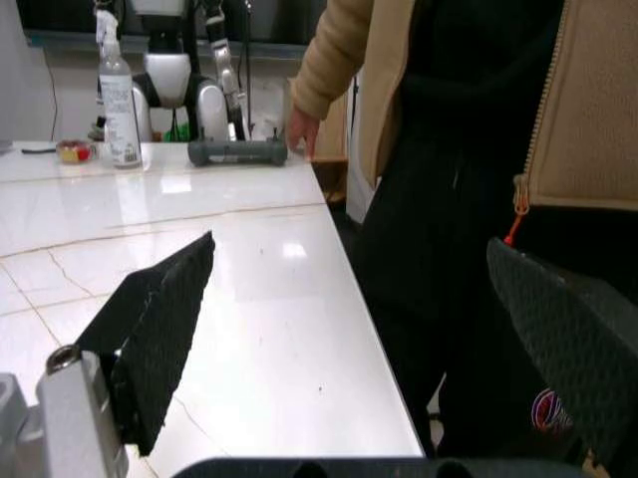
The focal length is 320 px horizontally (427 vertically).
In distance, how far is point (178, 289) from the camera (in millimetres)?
92

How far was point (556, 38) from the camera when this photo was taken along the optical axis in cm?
29.6

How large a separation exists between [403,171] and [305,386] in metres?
0.284

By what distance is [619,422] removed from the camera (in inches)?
2.91

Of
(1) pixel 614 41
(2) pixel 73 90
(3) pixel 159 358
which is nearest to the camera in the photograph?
(3) pixel 159 358

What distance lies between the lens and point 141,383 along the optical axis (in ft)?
0.239

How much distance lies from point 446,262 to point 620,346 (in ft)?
1.165

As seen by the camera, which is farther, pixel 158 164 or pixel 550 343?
pixel 158 164

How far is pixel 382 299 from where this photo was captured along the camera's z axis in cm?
47.3

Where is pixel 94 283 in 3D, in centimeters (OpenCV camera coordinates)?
(-24.4, 3.4, 34.5)

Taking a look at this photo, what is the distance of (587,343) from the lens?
8.1 cm

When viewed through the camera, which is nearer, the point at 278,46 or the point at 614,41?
the point at 614,41

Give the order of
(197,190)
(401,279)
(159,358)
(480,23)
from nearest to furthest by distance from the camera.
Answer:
(159,358) < (480,23) < (401,279) < (197,190)

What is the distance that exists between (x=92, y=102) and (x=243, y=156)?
7.057 feet

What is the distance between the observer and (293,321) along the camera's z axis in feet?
1.033

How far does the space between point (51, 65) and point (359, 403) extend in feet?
9.084

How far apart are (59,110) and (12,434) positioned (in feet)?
9.320

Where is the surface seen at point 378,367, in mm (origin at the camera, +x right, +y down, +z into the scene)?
(52, 81, 274)

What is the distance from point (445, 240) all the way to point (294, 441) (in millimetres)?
282

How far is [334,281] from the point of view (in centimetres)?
37.2

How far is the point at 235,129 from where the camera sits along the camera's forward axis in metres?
1.068

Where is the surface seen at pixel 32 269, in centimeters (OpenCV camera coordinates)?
(-32.7, 2.3, 36.1)

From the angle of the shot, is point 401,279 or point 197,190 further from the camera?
point 197,190
